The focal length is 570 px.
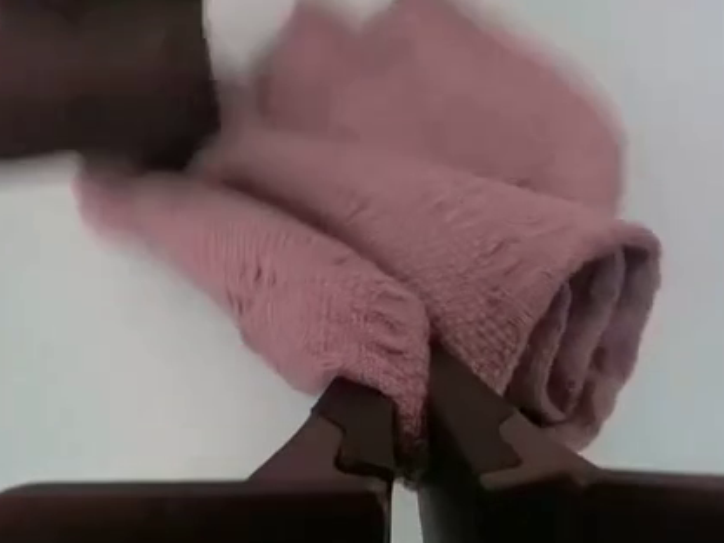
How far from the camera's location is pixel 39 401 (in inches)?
11.12

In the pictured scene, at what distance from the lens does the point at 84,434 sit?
0.267 m

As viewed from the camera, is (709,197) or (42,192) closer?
(709,197)

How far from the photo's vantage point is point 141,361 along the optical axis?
0.266 metres

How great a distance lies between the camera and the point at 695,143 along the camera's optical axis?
20.6 cm

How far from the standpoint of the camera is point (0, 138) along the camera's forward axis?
0.462ft

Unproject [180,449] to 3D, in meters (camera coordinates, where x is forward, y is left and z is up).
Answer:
(0.247, 0.081, -0.080)

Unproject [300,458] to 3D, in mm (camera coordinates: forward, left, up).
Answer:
(62, 7, -21)

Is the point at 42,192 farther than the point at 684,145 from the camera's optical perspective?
Yes

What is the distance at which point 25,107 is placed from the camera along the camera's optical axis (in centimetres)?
14.0

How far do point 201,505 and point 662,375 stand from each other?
19.2 cm

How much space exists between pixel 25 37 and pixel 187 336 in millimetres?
152

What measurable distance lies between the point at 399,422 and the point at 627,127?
182 mm

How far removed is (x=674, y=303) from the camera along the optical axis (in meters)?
0.195

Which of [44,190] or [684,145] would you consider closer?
[684,145]

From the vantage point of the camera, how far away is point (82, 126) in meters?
0.146

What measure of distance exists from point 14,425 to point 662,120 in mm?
331

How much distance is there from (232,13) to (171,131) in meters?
0.181

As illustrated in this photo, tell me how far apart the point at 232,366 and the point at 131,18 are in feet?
0.492

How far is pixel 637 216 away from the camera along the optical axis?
20.6 centimetres

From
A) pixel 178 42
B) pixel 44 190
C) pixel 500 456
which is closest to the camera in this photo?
pixel 500 456

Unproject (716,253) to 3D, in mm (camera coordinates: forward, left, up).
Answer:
(195, -120, 6)

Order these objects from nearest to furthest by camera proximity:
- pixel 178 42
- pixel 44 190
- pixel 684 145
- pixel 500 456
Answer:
1. pixel 500 456
2. pixel 178 42
3. pixel 684 145
4. pixel 44 190
